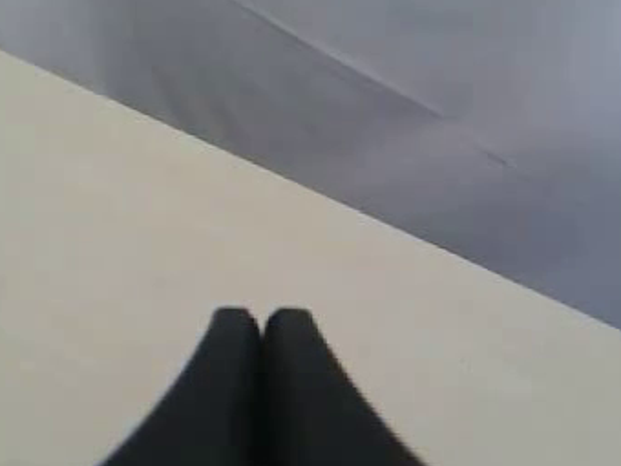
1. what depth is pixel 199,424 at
Roughly 8.6 cm from the viewpoint.
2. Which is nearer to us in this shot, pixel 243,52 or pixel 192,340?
pixel 192,340
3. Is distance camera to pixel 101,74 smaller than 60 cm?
No.
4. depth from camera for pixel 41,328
Roughly 44.1 cm.
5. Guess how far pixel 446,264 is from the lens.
It's 55.5 cm away.
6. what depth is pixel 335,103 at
Maybe 88.4 cm.
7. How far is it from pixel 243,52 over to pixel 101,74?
They're about 18.4 cm apart.
